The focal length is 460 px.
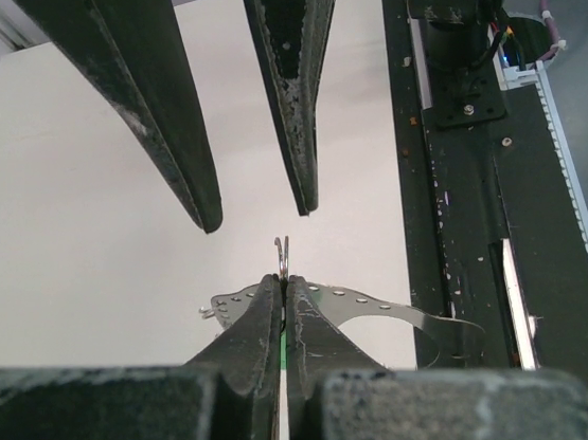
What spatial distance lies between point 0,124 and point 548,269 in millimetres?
825

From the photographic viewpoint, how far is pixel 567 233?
0.406 meters

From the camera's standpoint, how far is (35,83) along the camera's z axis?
0.780m

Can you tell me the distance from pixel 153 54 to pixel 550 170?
43.9cm

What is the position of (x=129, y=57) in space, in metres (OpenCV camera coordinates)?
(-0.032, -0.031, 0.087)

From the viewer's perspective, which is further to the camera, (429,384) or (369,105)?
(369,105)

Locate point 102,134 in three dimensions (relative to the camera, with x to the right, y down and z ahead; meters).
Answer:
(-0.281, -0.125, 0.664)

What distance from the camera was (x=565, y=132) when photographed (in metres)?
0.452

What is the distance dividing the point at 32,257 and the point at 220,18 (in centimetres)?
44.4

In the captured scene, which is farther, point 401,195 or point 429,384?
point 401,195

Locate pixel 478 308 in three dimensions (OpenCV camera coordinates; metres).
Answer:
(0.163, 0.079, 0.402)

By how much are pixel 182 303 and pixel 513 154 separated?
1.237ft

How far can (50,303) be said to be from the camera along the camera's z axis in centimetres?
55.2

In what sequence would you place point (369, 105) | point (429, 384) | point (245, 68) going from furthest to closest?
point (245, 68), point (369, 105), point (429, 384)

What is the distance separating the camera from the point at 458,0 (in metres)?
0.420

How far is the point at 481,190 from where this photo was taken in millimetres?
450

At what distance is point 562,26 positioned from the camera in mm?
511

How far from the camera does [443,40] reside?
1.588ft

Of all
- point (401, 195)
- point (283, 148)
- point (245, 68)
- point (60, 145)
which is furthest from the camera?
point (60, 145)

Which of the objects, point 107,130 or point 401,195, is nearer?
point 401,195

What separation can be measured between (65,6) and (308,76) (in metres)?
0.046

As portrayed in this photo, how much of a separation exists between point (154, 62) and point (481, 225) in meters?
0.399

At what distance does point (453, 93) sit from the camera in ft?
1.648
